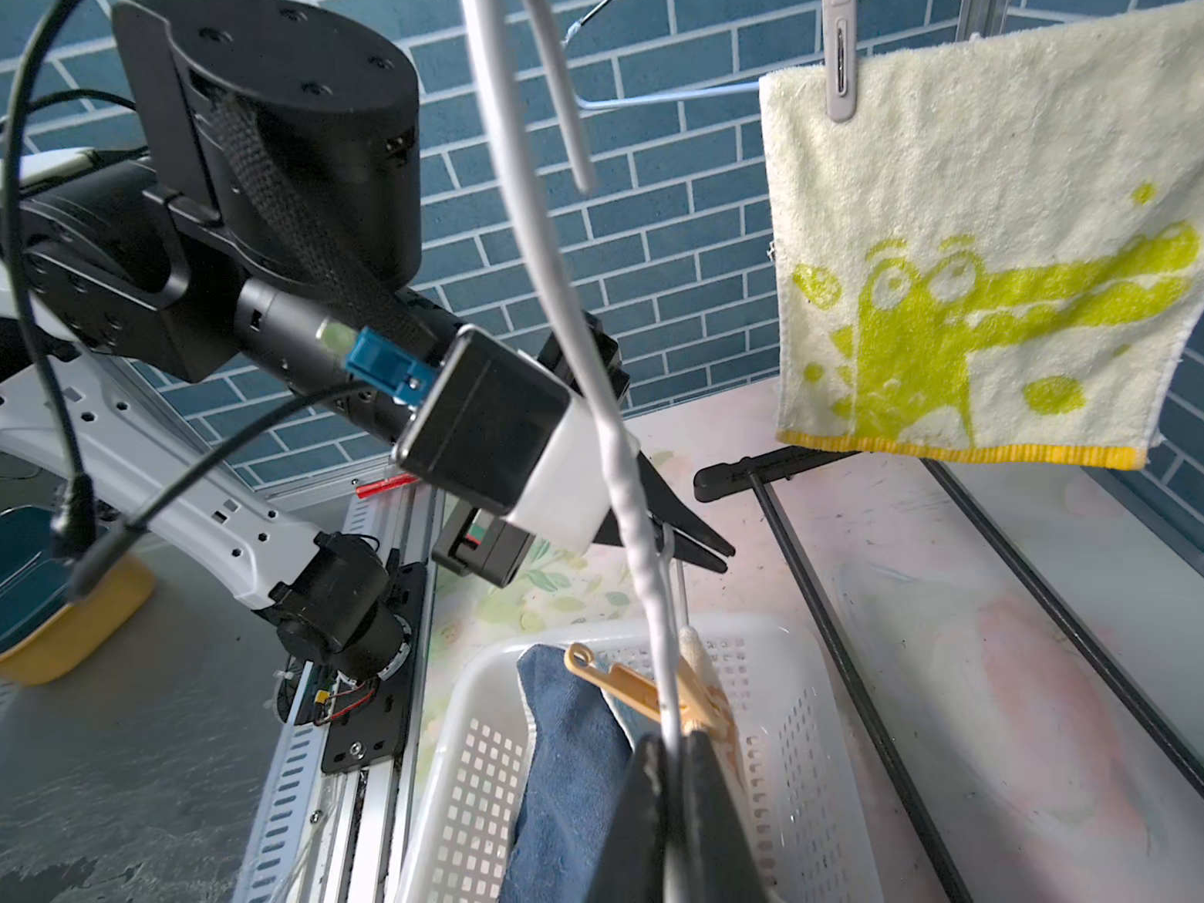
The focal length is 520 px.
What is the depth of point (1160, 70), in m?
0.232
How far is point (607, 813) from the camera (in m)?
0.327
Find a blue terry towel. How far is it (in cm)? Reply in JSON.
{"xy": [579, 759], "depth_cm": 34.4}
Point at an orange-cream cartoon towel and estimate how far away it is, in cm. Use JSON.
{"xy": [1011, 226], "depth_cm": 28.6}
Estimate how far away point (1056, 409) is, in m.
0.353
